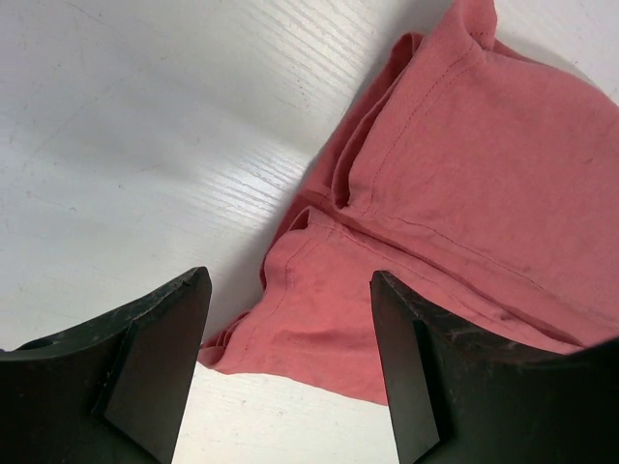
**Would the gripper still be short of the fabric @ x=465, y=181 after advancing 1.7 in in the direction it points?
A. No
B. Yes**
B. Yes

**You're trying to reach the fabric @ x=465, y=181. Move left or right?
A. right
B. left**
A. right

